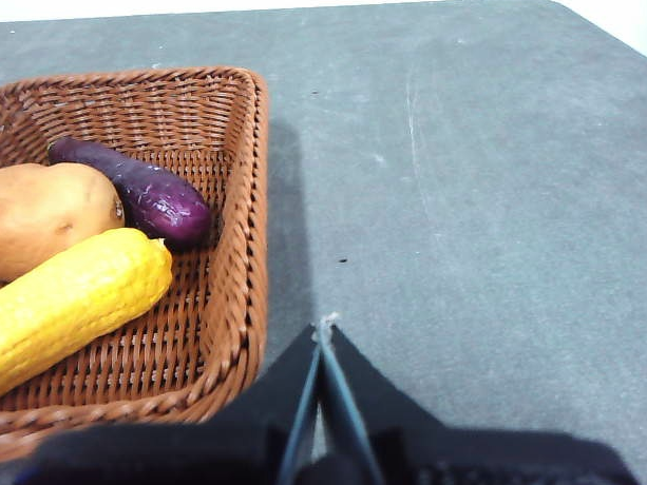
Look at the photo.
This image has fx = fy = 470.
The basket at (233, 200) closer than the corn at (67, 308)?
No
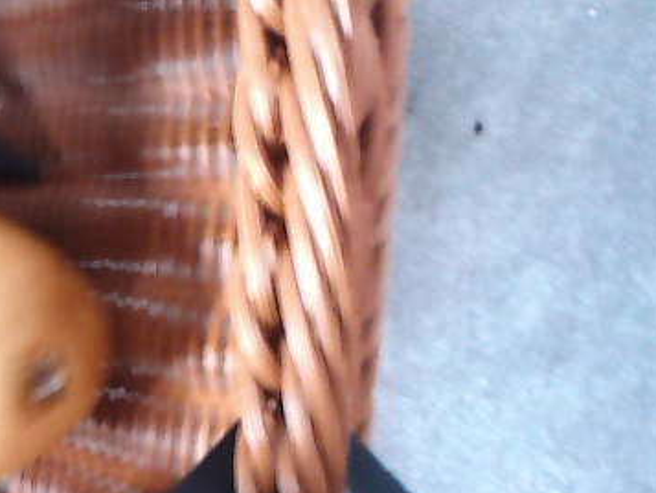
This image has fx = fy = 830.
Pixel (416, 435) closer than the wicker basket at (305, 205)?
No
